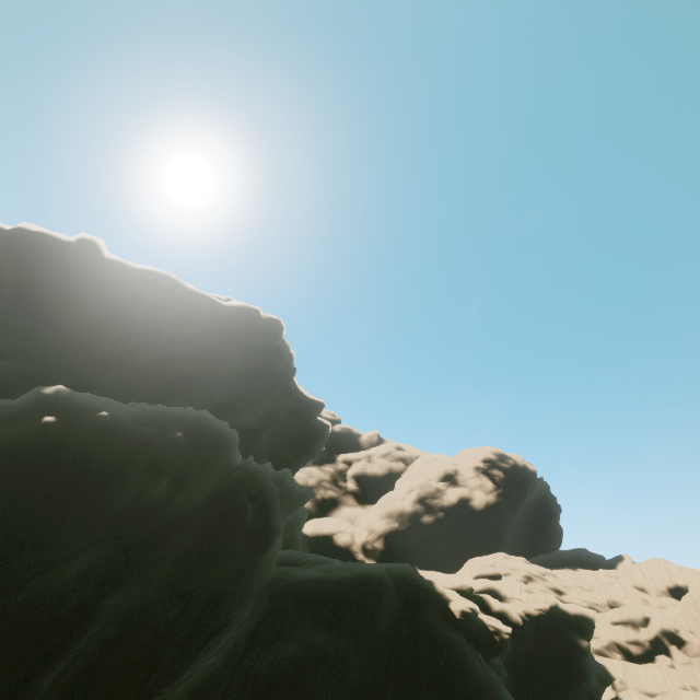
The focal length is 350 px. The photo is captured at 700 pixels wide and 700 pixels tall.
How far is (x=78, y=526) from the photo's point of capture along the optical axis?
1173 centimetres

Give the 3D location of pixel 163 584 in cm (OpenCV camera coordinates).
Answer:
(-658, 827, 1234)

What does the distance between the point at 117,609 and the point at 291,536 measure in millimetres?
20009

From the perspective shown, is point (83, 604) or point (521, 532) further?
point (521, 532)

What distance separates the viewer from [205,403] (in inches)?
1326

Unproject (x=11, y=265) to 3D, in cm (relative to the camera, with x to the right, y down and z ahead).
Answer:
(-2889, -724, 2988)

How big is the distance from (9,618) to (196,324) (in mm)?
26594

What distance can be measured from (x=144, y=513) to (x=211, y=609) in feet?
14.7

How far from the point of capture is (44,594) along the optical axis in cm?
1155

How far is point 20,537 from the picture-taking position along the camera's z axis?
34.7 feet

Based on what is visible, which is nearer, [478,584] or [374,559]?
[478,584]

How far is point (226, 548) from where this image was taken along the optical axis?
13953mm

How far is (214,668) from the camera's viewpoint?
50.8 ft

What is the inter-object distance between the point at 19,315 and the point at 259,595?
95.4ft

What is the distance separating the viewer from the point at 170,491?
1429 cm

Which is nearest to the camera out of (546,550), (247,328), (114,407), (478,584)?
(114,407)

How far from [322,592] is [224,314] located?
29.7 metres

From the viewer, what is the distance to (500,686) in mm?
17016

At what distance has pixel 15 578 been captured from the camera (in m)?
10.6

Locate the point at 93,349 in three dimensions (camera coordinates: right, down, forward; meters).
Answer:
(-21.96, -0.05, 29.97)

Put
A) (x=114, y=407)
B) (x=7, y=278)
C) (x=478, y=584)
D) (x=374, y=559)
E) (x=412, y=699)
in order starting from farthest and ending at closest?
(x=374, y=559)
(x=7, y=278)
(x=478, y=584)
(x=412, y=699)
(x=114, y=407)

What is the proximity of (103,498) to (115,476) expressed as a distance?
856mm
